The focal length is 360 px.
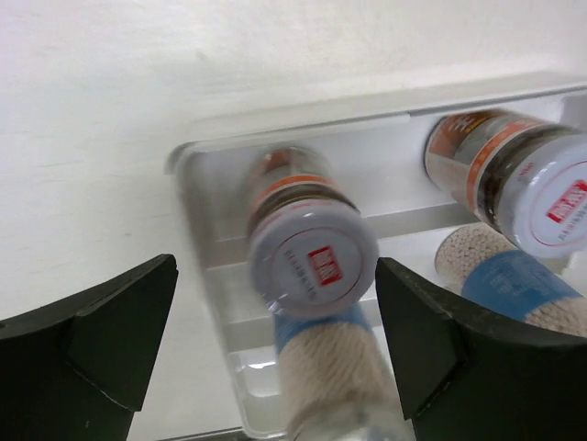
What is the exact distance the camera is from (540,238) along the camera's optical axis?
6.79 inches

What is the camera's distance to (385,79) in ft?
0.751

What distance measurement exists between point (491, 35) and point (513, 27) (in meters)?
0.014

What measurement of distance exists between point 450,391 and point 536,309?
0.163 metres

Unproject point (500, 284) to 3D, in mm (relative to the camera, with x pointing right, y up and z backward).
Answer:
(136, -38, -228)

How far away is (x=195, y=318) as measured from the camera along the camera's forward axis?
30.3 centimetres

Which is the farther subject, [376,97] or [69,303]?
[376,97]

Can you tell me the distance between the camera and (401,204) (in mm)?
265

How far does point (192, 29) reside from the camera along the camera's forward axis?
0.673 ft

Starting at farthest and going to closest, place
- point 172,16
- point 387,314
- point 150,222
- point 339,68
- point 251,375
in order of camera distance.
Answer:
point 251,375 → point 150,222 → point 339,68 → point 172,16 → point 387,314

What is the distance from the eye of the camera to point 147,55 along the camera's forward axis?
209mm

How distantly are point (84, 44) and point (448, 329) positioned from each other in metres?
0.232

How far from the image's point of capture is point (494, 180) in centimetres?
17.8

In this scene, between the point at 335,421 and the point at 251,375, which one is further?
the point at 251,375

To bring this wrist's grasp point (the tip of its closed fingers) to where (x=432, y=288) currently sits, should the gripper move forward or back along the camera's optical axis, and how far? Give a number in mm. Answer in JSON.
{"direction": "back", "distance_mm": 45}

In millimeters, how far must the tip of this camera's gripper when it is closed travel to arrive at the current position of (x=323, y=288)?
31

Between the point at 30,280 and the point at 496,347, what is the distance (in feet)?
1.018

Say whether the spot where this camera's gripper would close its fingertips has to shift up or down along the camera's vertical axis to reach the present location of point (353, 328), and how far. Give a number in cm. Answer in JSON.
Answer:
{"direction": "down", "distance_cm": 3.7}

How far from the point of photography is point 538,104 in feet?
0.791

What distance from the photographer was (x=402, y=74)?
0.229 meters

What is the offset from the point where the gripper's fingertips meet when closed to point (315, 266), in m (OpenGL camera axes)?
(0.018, -0.002, -0.012)

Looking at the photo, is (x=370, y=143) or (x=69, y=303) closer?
(x=69, y=303)

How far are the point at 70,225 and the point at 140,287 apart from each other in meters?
0.173

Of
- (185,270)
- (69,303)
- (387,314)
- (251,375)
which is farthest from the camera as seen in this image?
(251,375)

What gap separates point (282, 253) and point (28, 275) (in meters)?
0.223

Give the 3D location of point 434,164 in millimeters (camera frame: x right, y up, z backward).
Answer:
(97, 39, -235)

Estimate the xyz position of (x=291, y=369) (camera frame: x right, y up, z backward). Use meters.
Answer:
(0.002, -0.074, -0.182)
